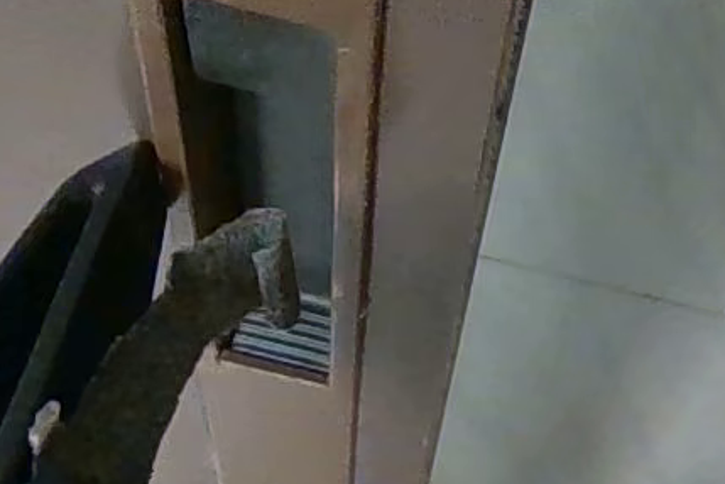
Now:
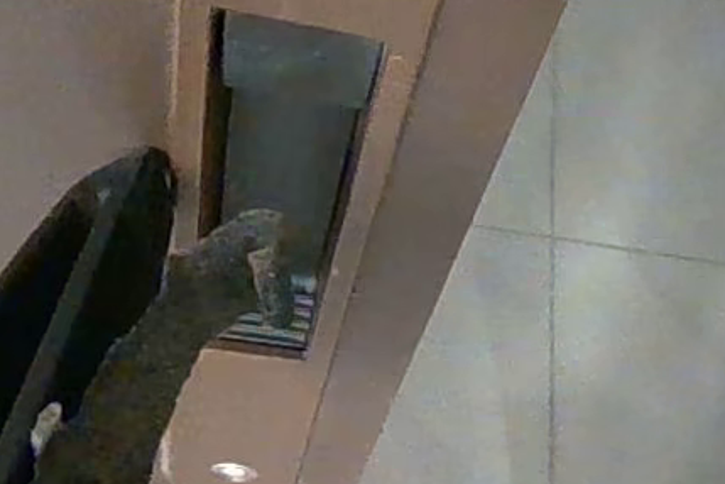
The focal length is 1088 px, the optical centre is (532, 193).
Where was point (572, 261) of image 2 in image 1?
out of view
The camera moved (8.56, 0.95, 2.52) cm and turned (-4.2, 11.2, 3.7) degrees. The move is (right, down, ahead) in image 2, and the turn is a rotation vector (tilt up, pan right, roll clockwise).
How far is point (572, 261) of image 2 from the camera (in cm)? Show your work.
Same point in image 1: out of view, so can't triangulate
Depth by eye: about 134.0 cm
